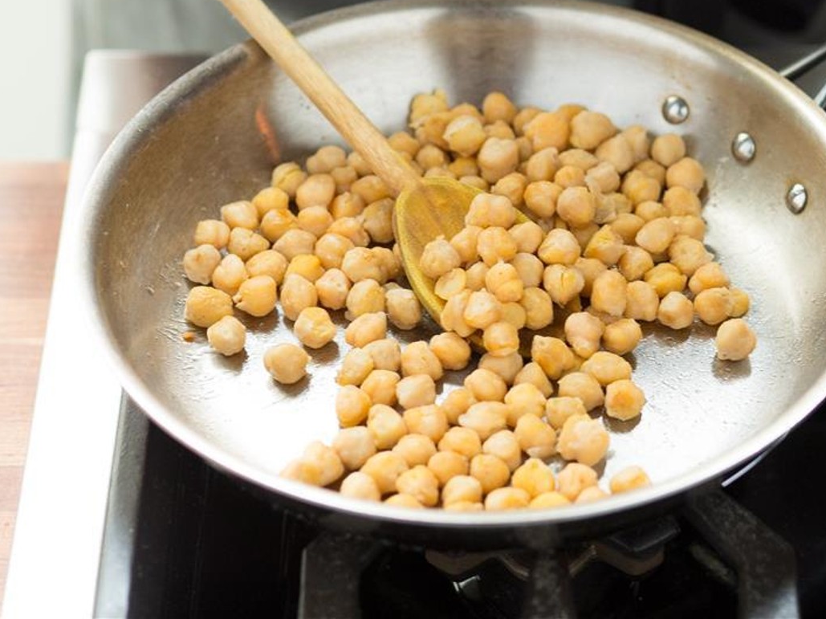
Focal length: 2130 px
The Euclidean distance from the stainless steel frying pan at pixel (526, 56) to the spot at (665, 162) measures 7 cm.
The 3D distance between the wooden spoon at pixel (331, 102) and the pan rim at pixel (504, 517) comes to 19 cm.
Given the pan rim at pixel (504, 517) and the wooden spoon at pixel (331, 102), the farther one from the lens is the wooden spoon.
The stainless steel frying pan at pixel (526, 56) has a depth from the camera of 78 cm.
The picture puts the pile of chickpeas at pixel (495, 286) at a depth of 70 cm.
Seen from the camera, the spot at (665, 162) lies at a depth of 77 cm.
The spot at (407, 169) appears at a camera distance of 74 cm.
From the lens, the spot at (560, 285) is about 71 cm away.
